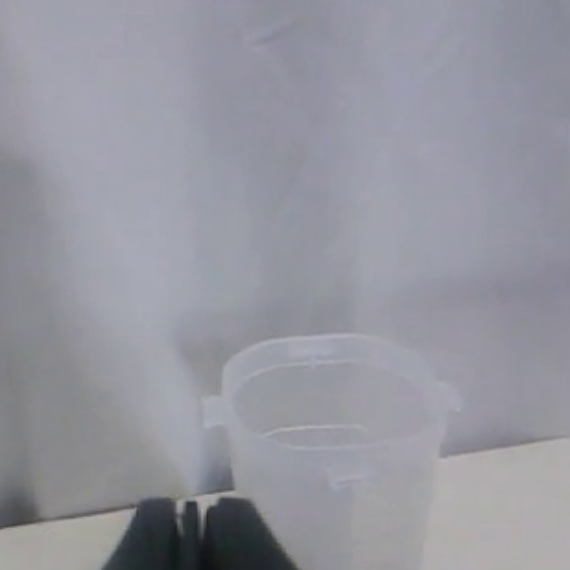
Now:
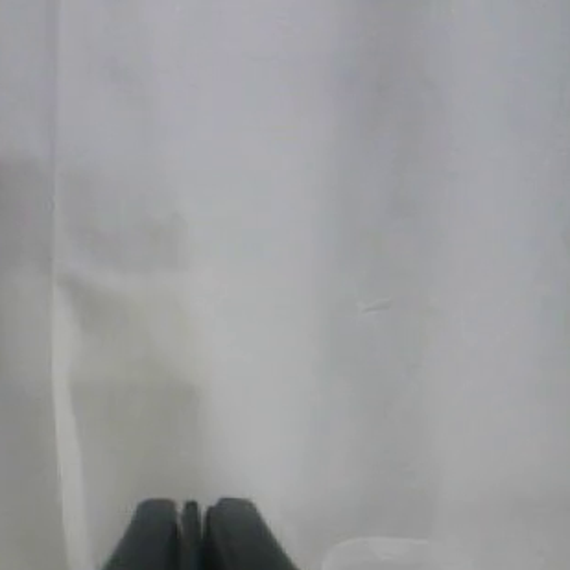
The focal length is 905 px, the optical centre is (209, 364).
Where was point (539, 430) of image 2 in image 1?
[478, 192]
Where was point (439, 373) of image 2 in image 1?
[355, 123]
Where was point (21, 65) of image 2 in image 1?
out of view
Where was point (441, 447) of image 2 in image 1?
[360, 223]
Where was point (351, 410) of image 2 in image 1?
[244, 182]
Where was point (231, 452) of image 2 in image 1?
[92, 250]
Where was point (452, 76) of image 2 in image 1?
out of view
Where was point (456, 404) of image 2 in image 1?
[377, 165]
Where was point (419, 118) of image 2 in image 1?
out of view
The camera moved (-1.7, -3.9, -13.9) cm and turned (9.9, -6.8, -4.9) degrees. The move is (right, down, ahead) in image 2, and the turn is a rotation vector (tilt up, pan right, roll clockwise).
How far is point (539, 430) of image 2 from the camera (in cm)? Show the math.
Same point in image 1: (478, 192)
Lens distortion: small
Without the rotation = (478, 192) rotated by (-9.9, 6.8, 4.9) degrees = (602, 375)
Disparity in x = 602 − 539 = 63 px
Pixels from centre = 602 − 209 = 393 px
Depth = (focal length × move right − pixels from centre × move ahead) / disparity = (905 × (-1.7) − 393 × (-13.9)) / 63 = (-1538.5 − (-5462.7)) / 63 = 3924.2 / 63 = 62.3 cm
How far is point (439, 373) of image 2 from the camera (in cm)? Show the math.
Same point in image 1: (355, 123)
Lens distortion: small
Without the rotation = (355, 123) rotated by (-9.9, 6.8, 4.9) degrees = (476, 298)
Disparity in y = 298 − 373 = -75 px
Pixels from centre = 298 − 364 = -66 px
Depth = (focal length × move down − pixels from centre × move ahead) / disparity = (905 × (-3.9) − (-66) × (-13.9)) / (-75) = (-3529.5 − 917.4) / (-75) = -4446.9 / (-75) = 59.3 cm
